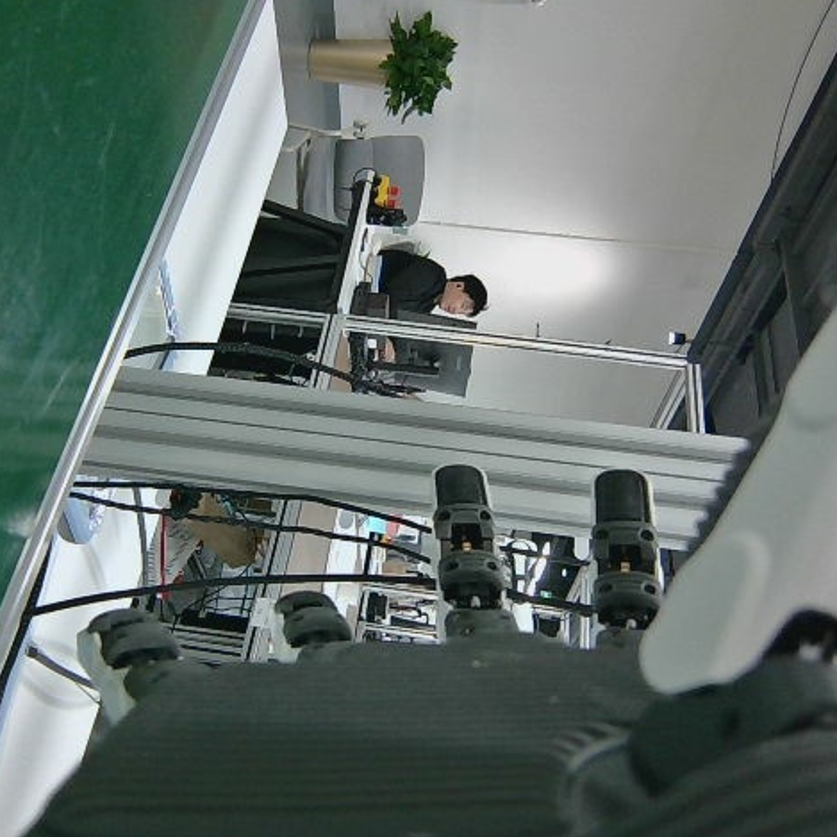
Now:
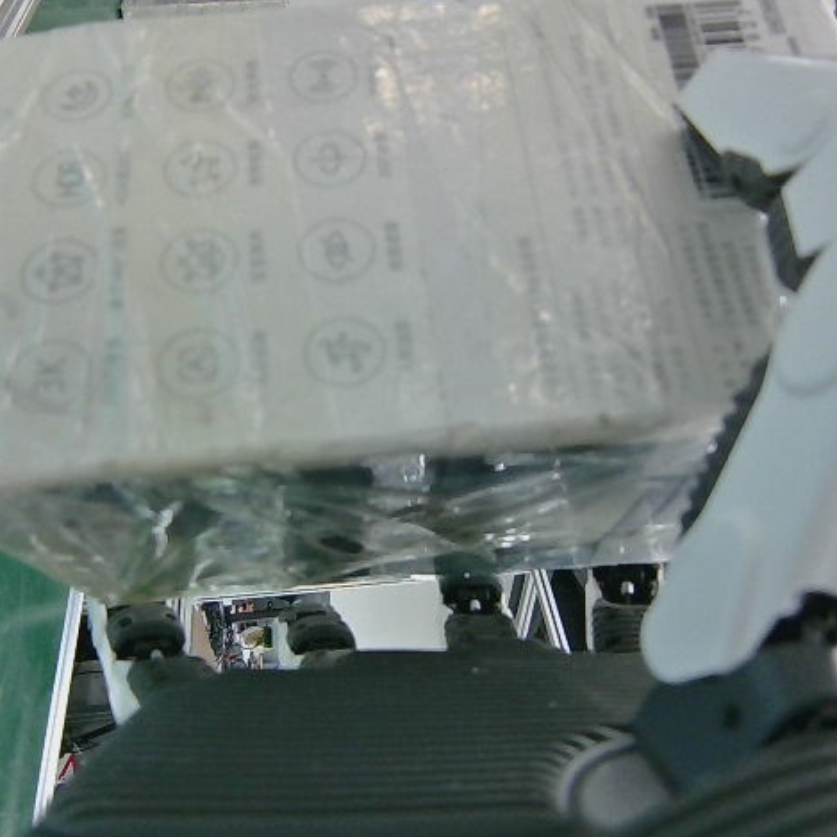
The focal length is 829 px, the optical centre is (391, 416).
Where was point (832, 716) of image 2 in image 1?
on the gripper
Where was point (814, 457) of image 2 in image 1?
moved
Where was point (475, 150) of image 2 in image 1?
out of view
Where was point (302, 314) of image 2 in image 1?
out of view
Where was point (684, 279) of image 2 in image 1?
out of view
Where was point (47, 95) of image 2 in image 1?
out of view
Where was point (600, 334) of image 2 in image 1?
out of view
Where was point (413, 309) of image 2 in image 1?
out of view
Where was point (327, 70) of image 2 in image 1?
out of view
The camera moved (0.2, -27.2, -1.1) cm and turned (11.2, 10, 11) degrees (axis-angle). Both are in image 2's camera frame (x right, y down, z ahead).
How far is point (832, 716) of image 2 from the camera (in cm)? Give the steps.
Same point in image 1: it moves with the camera, so can't triangulate
Estimated depth ≈ 6.7 cm
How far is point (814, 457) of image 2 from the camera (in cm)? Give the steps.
Same point in image 1: it moved, so can't triangulate
Estimated depth ≈ 7.3 cm
